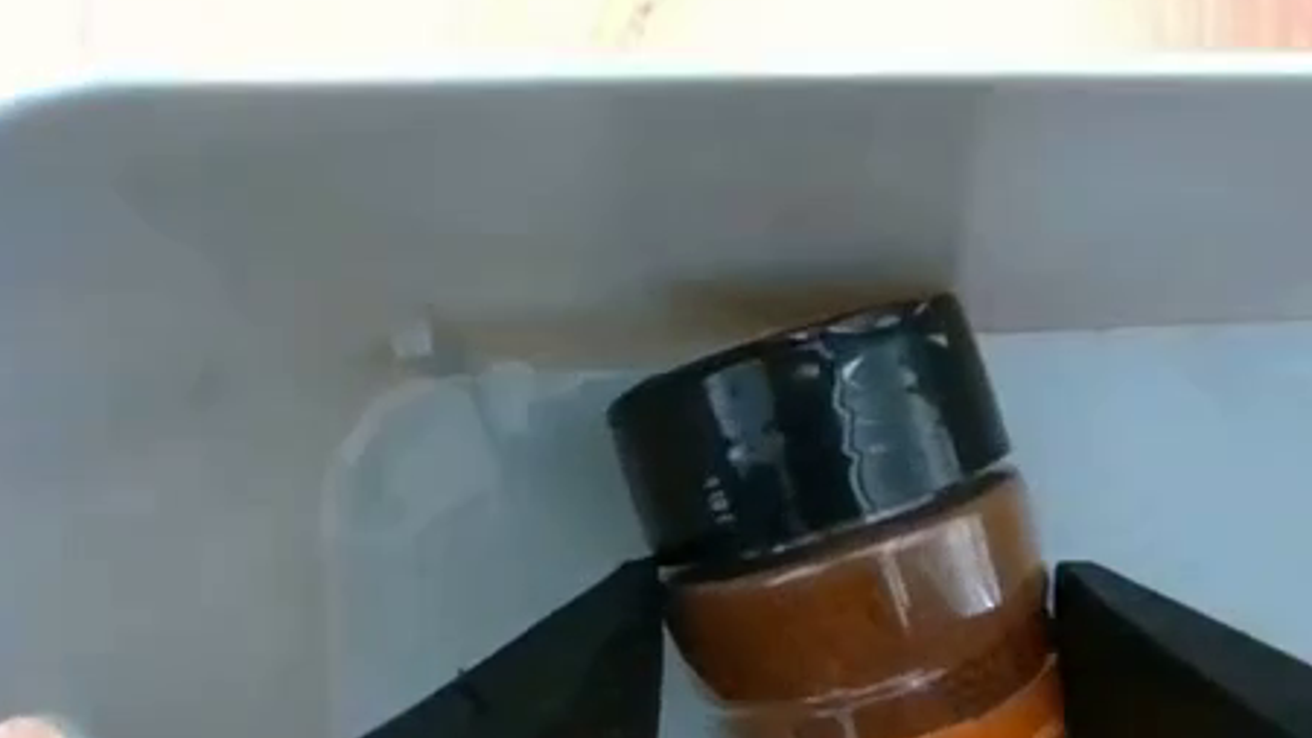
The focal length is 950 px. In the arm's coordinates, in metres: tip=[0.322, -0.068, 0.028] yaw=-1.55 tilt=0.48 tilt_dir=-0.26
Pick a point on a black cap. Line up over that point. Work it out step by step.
Black cap: pixel (829, 421)
Going straight down, the gripper lands at: (858, 593)
Gap right in the image ≈ -0.008 m
Gap up in the image ≈ 0.018 m
Image right, in the arm's axes = (cos(yaw), sin(yaw)) = (cos(-1.55), sin(-1.55)) = (0.021, -1.000)
Image up, in the arm's axes = (-sin(yaw), cos(yaw)) = (1.000, 0.021)
Move = gap right · image right + gap up · image up = -0.008 · (0.021, -1.000) + 0.018 · (1.000, 0.021) = (0.018, 0.008) m
Goal = tip + move = (0.322, -0.068) + (0.018, 0.008) = (0.340, -0.060) m
Length of the move = √(0.018² + 0.008²) = 0.01970 m
Already lined up (within 0.02 m)? 0.01970 < 0.02, so yes
